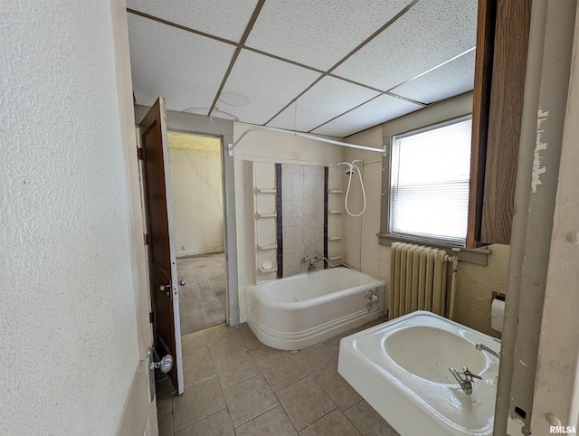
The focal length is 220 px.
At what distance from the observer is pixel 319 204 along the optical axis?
2.95 meters

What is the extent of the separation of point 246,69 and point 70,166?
139 cm

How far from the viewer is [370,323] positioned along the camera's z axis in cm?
249

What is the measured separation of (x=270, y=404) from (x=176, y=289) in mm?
1037

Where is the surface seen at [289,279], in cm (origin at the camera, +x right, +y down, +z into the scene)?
(-1, 77, 273)

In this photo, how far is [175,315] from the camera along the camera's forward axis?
152cm

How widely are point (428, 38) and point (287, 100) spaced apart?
1047mm

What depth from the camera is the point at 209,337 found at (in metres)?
2.30

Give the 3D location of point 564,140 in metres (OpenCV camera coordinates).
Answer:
(0.39, -0.11, 0.31)

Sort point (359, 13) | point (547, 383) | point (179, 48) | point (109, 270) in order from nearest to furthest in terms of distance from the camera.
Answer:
point (547, 383)
point (109, 270)
point (359, 13)
point (179, 48)

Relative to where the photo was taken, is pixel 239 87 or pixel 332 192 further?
pixel 332 192

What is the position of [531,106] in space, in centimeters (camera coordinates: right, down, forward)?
(39, -18, 35)

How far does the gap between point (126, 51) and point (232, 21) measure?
1.88 feet

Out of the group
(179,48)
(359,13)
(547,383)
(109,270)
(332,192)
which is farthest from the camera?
(332,192)

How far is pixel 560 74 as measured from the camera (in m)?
0.32

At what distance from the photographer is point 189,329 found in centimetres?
246

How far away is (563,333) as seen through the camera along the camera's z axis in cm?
32

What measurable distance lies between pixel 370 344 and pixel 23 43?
172 centimetres

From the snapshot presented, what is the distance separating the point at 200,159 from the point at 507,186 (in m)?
5.65

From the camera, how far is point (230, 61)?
1.35m

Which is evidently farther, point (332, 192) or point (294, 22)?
point (332, 192)

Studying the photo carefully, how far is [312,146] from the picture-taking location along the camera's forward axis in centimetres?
287
